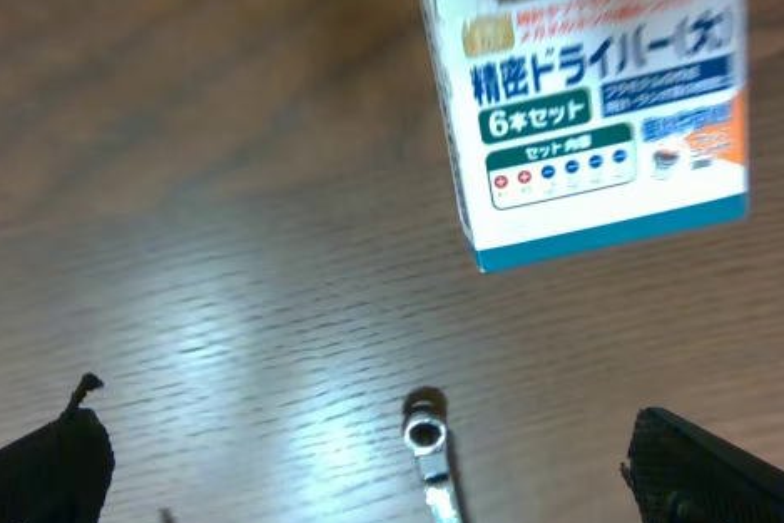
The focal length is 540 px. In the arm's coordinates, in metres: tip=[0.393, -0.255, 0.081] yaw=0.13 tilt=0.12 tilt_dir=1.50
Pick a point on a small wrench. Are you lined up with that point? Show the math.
Small wrench: at (423, 426)
Going straight down, the gripper lands at: (359, 277)
Gap right in the picture ≈ 0.023 m
Gap up in the picture ≈ -0.057 m
Picture right, in the arm's axes = (cos(yaw), sin(yaw)) = (cos(0.13), sin(0.13)) = (0.992, 0.130)
Picture up, in the arm's axes = (-sin(yaw), cos(yaw)) = (-0.130, 0.992)
Move = gap right × picture right + gap up × picture up = 0.023 × (0.992, 0.130) + (-0.057) × (-0.130, 0.992) = (0.030, -0.054) m
Goal = tip + move = (0.393, -0.255) + (0.030, -0.054) = (0.423, -0.309) m
Length of the move = √(0.030² + (-0.054)²) = 0.062 m
Lined up (within 0.02 m)? 0.062 ≥ 0.02, so no
